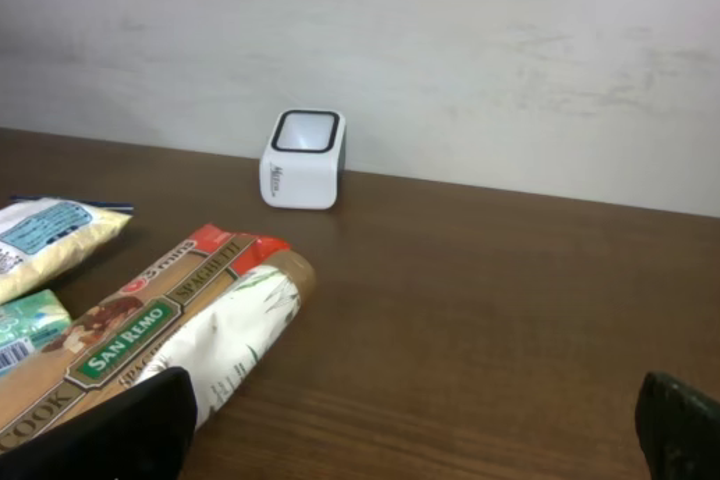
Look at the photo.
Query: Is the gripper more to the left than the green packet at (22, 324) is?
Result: no
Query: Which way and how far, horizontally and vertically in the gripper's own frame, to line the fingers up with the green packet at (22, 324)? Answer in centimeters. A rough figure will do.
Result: You'd move 26 cm left and 11 cm down.
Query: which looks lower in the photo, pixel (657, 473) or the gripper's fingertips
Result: In the photo, pixel (657, 473) appears lower than the gripper's fingertips.
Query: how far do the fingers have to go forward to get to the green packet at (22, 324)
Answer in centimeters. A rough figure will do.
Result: That'd be 17 cm.
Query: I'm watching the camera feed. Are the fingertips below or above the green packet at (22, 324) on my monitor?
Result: The fingertips appear below the green packet at (22, 324) in the shot.
